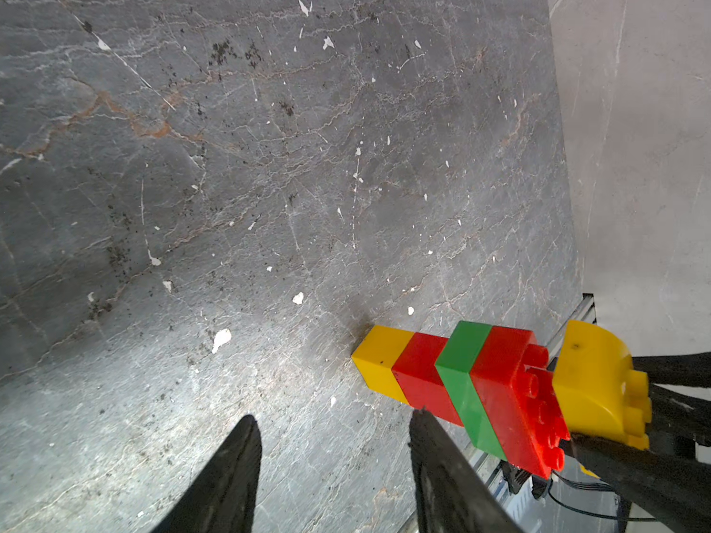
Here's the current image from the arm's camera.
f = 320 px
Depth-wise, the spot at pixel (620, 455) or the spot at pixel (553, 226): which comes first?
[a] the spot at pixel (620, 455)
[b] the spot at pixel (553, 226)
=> a
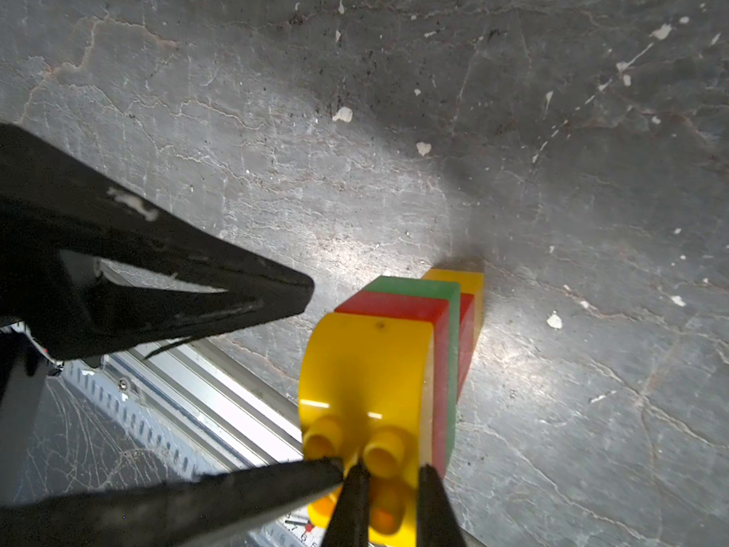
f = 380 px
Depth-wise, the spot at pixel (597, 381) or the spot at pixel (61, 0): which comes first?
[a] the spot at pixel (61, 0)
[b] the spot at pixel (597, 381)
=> b
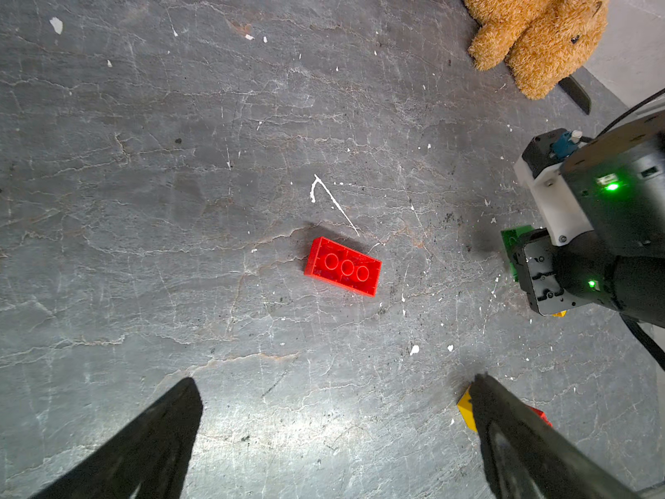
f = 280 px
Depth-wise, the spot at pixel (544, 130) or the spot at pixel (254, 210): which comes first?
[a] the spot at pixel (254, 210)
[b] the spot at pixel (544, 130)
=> a
